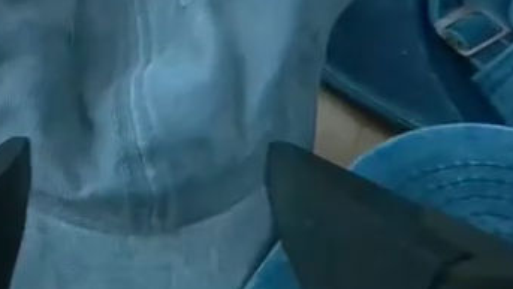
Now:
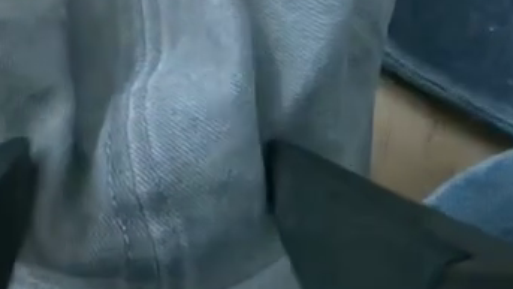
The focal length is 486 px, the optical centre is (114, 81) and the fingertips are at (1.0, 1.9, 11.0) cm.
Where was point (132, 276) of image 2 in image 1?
[131, 206]
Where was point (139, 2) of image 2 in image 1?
[134, 19]
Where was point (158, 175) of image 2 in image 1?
[154, 133]
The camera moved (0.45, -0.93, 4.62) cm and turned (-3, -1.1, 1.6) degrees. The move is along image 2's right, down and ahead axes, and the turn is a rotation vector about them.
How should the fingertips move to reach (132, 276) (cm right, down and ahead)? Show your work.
Match in image 1: (131, 206)
Lens distortion: small
With the camera's turn undone = (131, 206) rotated by (3, 1.1, -1.6) degrees = (143, 179)
Parallax in y = 179 - 276 = -97 px
Pixels from centre = 179 - 81 = 98 px
Depth = (focal length * move down - pixels from centre * move ahead) / parallax = (486 * (-0.93) - 98 * 4.62) / (-97) = (-451.98 - 452.76) / (-97) = -904.74 / (-97) = 9.3 cm
Right of the camera = (x - centre x) * depth / focal length = (132 - 114) * 9.3 / 486 = 0.3 cm
Down from the camera = (y - centre y) * depth / focal length = (276 - 81) * 9.3 / 486 = 3.7 cm
Offset = (right, down, depth) - fingertips = (0.3, 3.7, 9.3) - (1.0, 1.9, 11.0) = (-0.7, 1.8, -1.7) cm
Would closing now pinch that exact spot? maybe
